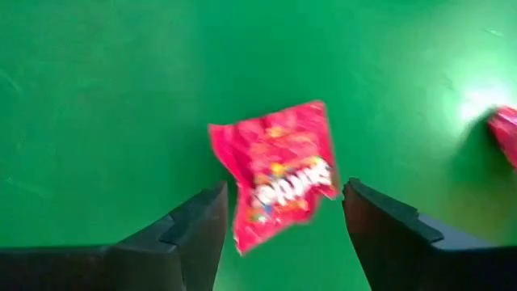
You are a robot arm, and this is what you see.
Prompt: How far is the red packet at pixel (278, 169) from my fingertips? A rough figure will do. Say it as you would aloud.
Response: four centimetres

